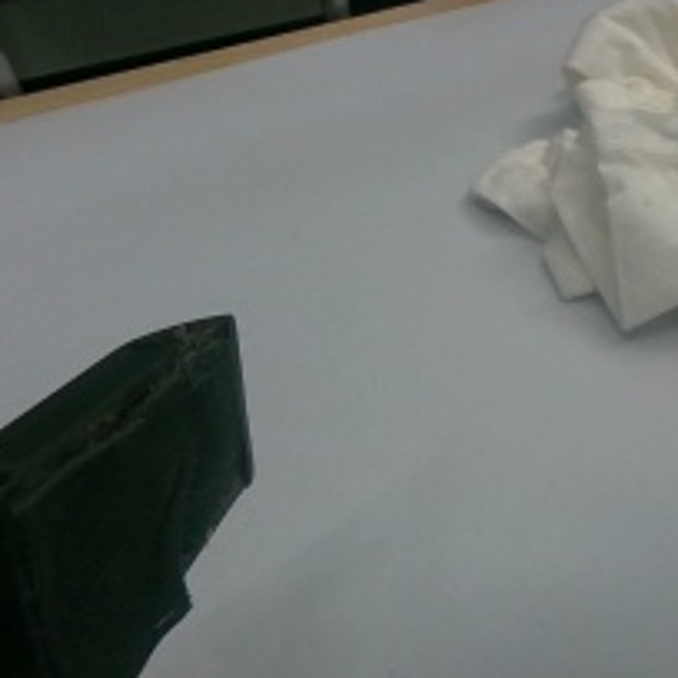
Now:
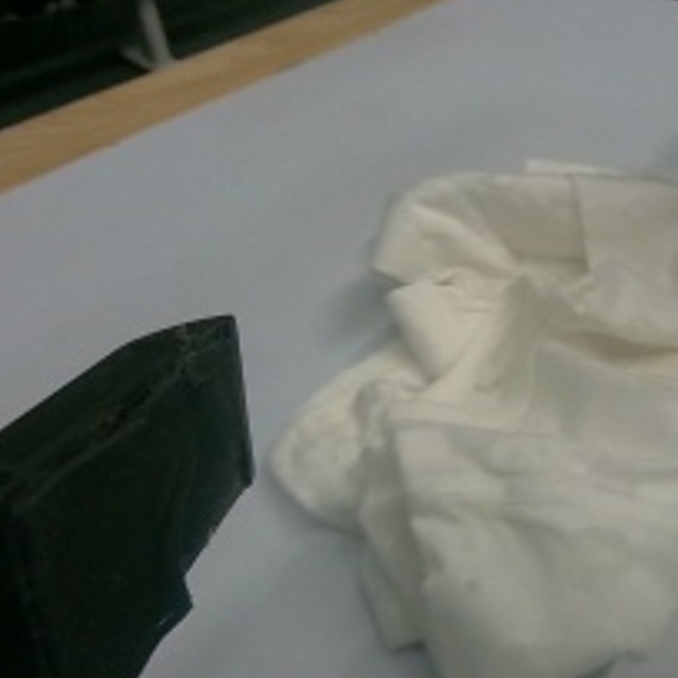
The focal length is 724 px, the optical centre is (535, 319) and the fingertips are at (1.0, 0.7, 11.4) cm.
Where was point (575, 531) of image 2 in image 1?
out of view
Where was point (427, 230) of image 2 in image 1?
[614, 39]
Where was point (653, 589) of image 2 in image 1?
out of view
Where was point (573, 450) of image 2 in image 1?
out of view
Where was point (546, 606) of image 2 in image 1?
out of view
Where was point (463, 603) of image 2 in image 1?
[639, 213]
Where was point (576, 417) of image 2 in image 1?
out of view
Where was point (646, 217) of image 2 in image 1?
out of view
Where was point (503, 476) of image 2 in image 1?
[677, 138]
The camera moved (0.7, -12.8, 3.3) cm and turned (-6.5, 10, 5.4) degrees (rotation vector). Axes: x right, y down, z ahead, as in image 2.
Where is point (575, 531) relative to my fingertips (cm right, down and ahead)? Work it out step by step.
Same point in image 1: out of view, so can't triangulate
Depth ≈ 18.4 cm
Right of the camera = (x - centre x) × depth / focal length = (575 - 535) × 18.4 / 724 = 1.0 cm
Down from the camera = (y - centre y) × depth / focal length = (531 - 319) × 18.4 / 724 = 5.4 cm
From the fingertips = (right, down, depth) - fingertips = (1.0, 5.4, 18.4) - (1.0, 0.7, 11.4) = (0.0, 4.7, 7.0) cm
Would the fingertips close on that exact spot? no
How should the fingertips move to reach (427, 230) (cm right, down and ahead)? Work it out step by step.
Same point in image 1: (614, 39)
Lens distortion: small
Corrected for the turn = (614, 39) rotated by (6.5, -10, -5.4) degrees = (456, -61)
Shift in y = -61 - 230 = -291 px
Pixels from centre = -61 - 319 = -380 px
Depth = (focal length × move down - pixels from centre × move ahead) / shift = (724 × (-12.8) - (-380) × 3.3) / (-291) = (-9267.2 - (-1254)) / (-291) = -8013.2 / (-291) = 27.5 cm
Right of the camera = (x - centre x) × depth / focal length = (427 - 535) × 27.5 / 724 = -4.1 cm
Down from the camera = (y - centre y) × depth / focal length = (230 - 319) × 27.5 / 724 = -3.4 cm
From the fingertips = (right, down, depth) - fingertips = (-4.1, -3.4, 27.5) - (1.0, 0.7, 11.4) = (-5.1, -4.1, 16.1) cm
Would the fingertips close on that exact spot? no
